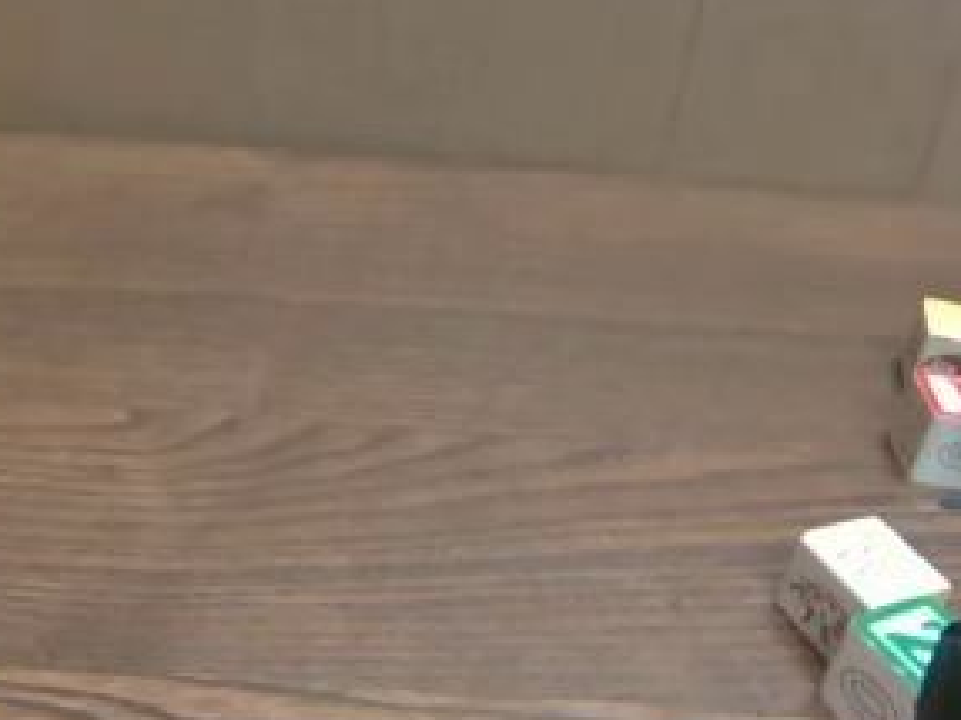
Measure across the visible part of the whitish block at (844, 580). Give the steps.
True size ~ 4.0 cm
Edges: (784, 609), (911, 549)
Size in pixels = sqrt((911 - 784)**2 + (609 - 549)**2) = 140 px
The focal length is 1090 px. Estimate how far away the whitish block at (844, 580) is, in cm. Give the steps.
Distance from the camera = focal length * true size / size in pixels = 1090 * 4.0 / 140 = 31.1 cm
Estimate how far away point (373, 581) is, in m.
0.336
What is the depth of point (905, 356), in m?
0.446
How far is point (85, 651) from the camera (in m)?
0.305
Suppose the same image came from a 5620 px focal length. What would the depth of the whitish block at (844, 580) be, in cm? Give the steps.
Distance from the camera = focal length * true size / size in pixels = 5620 * 4.0 / 140 = 160.6 cm
